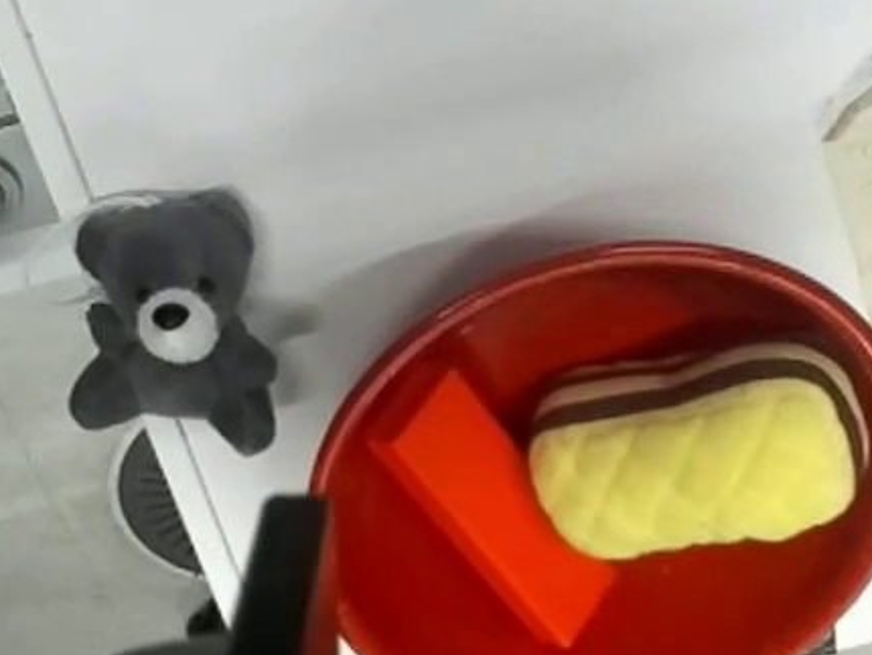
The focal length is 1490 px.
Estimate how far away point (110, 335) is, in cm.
37.1
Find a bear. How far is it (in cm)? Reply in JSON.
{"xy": [175, 309], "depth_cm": 35.6}
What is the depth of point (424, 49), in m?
0.368
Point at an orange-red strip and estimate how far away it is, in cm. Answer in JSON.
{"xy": [491, 510], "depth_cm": 40.9}
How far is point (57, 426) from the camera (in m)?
1.471
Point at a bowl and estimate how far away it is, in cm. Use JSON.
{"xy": [724, 641], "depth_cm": 42.1}
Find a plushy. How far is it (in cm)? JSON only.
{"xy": [692, 475], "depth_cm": 37.9}
